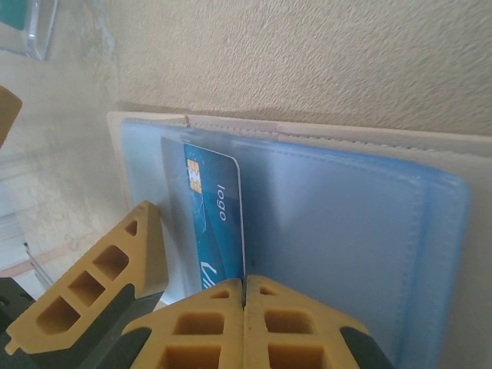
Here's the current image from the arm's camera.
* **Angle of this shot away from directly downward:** 48°
